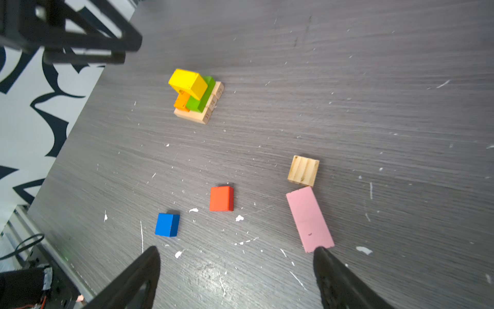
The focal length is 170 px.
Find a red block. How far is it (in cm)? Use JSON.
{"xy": [221, 198], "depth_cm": 23.4}
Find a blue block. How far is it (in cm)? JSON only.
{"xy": [167, 224], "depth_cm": 25.9}
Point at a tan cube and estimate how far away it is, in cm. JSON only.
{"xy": [303, 171], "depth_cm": 20.1}
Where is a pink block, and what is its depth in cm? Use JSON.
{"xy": [309, 217], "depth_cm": 18.3}
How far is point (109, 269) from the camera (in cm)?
30.0
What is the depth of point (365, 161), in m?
0.190
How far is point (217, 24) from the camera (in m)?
0.387
